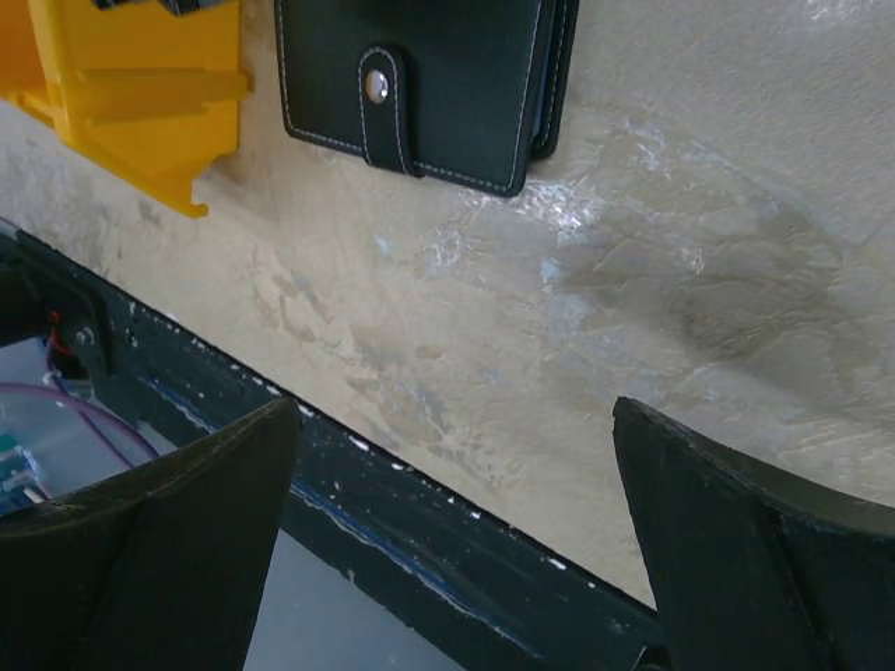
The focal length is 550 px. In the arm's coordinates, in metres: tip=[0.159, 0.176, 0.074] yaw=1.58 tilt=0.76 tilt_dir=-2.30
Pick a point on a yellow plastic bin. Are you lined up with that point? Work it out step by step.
Yellow plastic bin: pixel (137, 84)
Spot straight below the gripper: (557, 337)
Offset right in the image: about -0.142 m
Offset up in the image: about 0.084 m
Image right, in the arm's axes = (cos(yaw), sin(yaw)) = (cos(1.58), sin(1.58)) = (-0.009, 1.000)
Image up, in the arm's axes = (-sin(yaw), cos(yaw)) = (-1.000, -0.009)
Move = offset right * image right + offset up * image up = -0.142 * (-0.009, 1.000) + 0.084 * (-1.000, -0.009) = (-0.083, -0.143) m
Goal = tip + move = (0.159, 0.176) + (-0.083, -0.143) = (0.076, 0.033) m
Distance to move = sqrt((-0.083)^2 + (-0.143)^2) = 0.165 m
Lined up (within 0.02 m)? 0.165 >= 0.02, so no
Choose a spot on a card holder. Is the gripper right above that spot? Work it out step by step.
Card holder: pixel (442, 90)
Spot straight below the gripper: (557, 337)
Offset right in the image: about -0.033 m
Offset up in the image: about 0.080 m
Image right, in the arm's axes = (cos(yaw), sin(yaw)) = (cos(1.58), sin(1.58)) = (-0.009, 1.000)
Image up, in the arm's axes = (-sin(yaw), cos(yaw)) = (-1.000, -0.009)
Move = offset right * image right + offset up * image up = -0.033 * (-0.009, 1.000) + 0.080 * (-1.000, -0.009) = (-0.080, -0.034) m
Goal = tip + move = (0.159, 0.176) + (-0.080, -0.034) = (0.079, 0.142) m
Distance to move = sqrt((-0.080)^2 + (-0.034)^2) = 0.087 m
Lined up (within 0.02 m)? 0.087 >= 0.02, so no
